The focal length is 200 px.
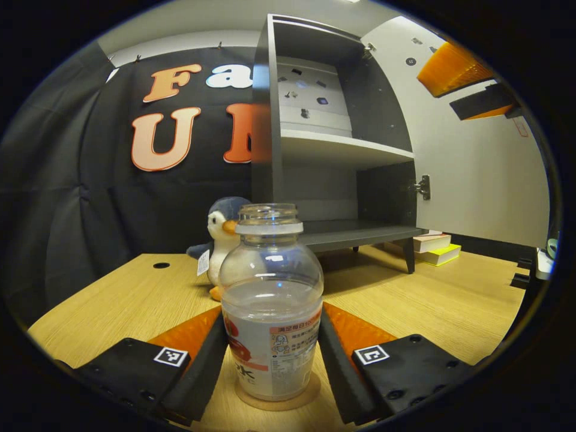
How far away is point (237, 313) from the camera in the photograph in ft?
0.301

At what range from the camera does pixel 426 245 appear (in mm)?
468

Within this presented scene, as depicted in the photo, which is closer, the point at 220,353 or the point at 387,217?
the point at 220,353

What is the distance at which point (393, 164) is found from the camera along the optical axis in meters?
0.460

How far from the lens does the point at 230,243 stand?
368mm

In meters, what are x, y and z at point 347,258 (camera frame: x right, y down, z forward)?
(0.197, 0.157, 0.598)

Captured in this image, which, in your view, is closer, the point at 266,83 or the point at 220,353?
the point at 220,353

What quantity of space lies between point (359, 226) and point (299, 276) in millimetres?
409

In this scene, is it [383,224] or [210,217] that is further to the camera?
[383,224]

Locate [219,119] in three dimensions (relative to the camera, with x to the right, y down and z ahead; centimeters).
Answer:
(-27.6, -46.6, 67.4)

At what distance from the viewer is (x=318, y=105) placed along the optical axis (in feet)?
2.012

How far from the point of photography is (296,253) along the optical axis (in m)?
0.109

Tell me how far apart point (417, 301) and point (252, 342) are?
36.7 centimetres

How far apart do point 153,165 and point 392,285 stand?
933mm

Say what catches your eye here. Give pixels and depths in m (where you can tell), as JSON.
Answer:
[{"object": "table", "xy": [128, 300], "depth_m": 0.272}, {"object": "door", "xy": [464, 176]}, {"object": "round cork coaster", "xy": [277, 405]}, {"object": "clear bottle", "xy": [270, 312]}, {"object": "plush penguin", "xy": [221, 234], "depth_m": 0.357}]

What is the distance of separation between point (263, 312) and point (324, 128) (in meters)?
0.682

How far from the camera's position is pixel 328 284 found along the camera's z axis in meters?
0.420

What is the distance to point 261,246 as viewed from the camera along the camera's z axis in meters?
0.107
